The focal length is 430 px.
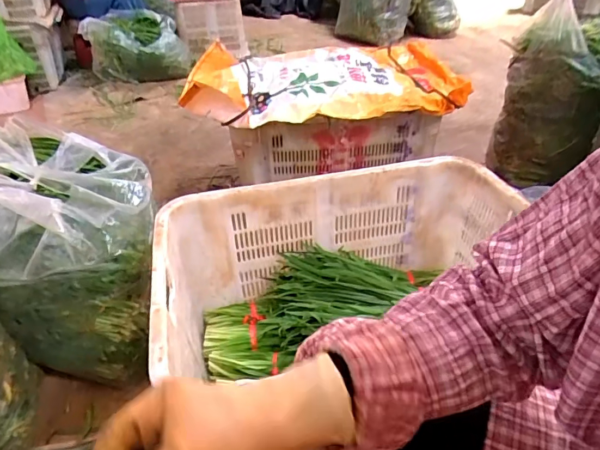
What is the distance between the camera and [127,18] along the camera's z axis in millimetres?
2291

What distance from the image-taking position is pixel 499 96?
2.02m

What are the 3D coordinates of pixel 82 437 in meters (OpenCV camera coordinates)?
(-0.413, 0.404, 0.827)

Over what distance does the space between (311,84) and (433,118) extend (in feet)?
1.15

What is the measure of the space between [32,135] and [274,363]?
73.0 cm

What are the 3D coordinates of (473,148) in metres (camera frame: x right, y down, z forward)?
(0.699, -0.307, 1.748)

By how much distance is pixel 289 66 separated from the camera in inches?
55.32

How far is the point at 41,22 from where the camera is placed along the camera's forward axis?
83.10 inches

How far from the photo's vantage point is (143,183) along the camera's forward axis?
873 millimetres

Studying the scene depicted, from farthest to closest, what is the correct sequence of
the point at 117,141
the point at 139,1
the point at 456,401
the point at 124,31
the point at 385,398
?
1. the point at 139,1
2. the point at 124,31
3. the point at 117,141
4. the point at 456,401
5. the point at 385,398

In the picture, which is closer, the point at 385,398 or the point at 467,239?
the point at 385,398

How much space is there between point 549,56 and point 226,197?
1.01m

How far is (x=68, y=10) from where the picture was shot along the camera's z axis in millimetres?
2368

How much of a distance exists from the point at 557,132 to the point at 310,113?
2.567 ft

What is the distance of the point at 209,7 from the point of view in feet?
7.81

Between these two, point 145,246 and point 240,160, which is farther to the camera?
point 240,160

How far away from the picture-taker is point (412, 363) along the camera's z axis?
317mm

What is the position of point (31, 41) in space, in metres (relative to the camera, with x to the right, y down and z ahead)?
(-1.360, -0.927, 2.201)

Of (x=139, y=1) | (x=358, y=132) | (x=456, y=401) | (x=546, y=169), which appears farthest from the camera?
(x=139, y=1)

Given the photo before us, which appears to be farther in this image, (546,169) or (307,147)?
(546,169)

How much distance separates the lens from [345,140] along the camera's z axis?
121.1 centimetres

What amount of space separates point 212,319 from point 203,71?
83.8 cm

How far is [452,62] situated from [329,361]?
7.921 feet
